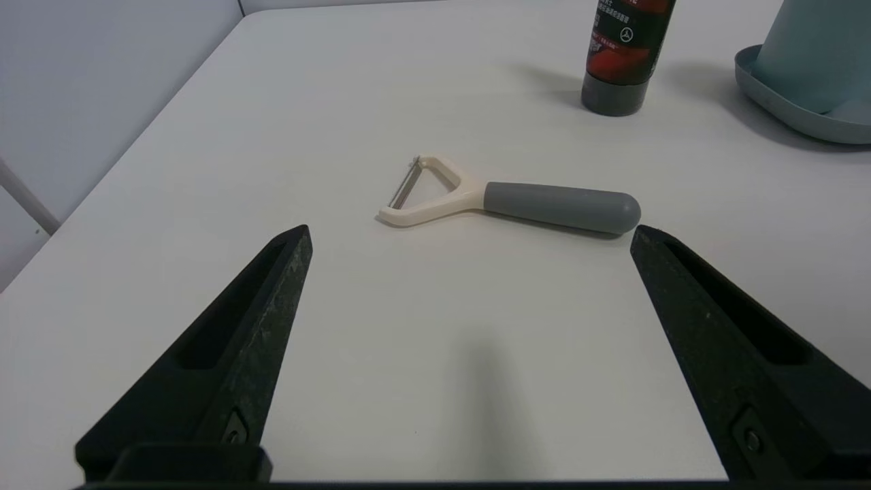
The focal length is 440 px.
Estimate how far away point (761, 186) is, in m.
0.267
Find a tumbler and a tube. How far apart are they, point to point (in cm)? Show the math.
Tumbler: at (816, 58), depth ≈ 28.9 cm
Tube: at (628, 54), depth ≈ 29.5 cm
Gap across the image ≈ 12.3 cm
Depth gap = 29.5 - 28.9 = 0.6 cm
Straight-line distance = sqrt(gap across the image^2 + depth gap^2) = sqrt(12.3^2 + 0.6^2) = 12.3 cm
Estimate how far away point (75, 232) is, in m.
0.270
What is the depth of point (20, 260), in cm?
25.1
